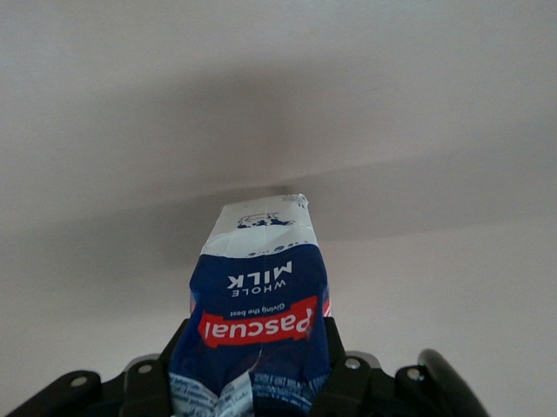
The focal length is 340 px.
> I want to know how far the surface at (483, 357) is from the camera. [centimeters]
43.5 centimetres
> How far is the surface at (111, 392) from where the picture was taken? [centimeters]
10.7 centimetres
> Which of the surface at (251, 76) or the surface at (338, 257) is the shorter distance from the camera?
the surface at (251, 76)
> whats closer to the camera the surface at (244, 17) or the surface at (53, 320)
the surface at (244, 17)
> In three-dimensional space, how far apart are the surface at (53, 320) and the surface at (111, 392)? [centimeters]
42.0 centimetres
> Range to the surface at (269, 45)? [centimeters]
27.5 centimetres
